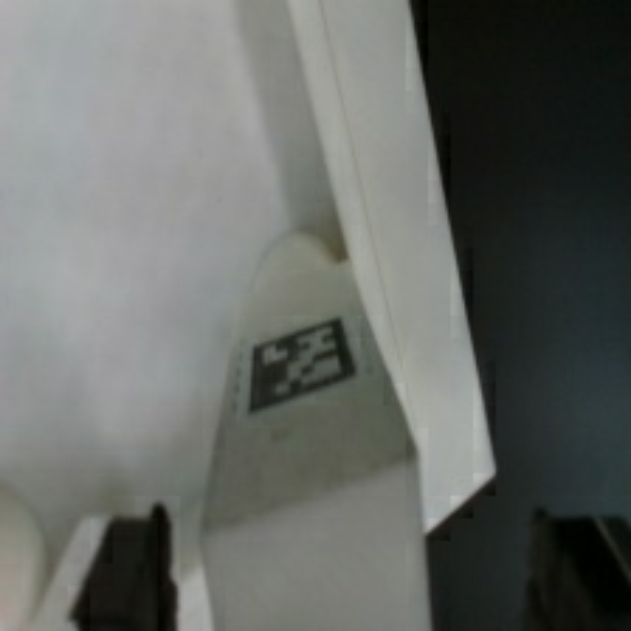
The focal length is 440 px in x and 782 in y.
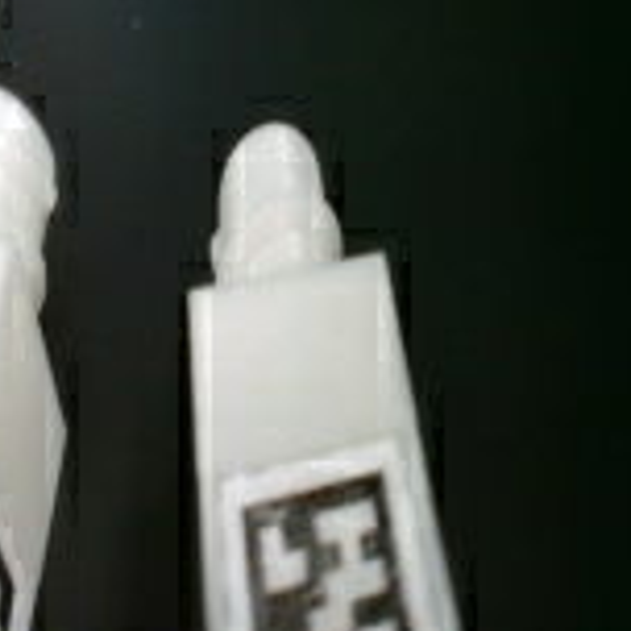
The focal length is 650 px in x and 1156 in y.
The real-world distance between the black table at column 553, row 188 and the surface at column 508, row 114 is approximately 1.6 cm.
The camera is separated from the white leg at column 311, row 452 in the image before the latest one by 6.9 cm.
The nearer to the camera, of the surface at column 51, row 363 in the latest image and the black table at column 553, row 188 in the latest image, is the surface at column 51, row 363 in the latest image.
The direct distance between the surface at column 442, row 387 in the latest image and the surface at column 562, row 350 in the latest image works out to 2.6 cm.
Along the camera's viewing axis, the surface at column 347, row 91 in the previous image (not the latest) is 11.3 cm out.
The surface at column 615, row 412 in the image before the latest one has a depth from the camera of 17.0 cm.
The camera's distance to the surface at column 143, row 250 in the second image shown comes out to 13.9 cm.
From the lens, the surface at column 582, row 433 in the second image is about 12.5 cm away.
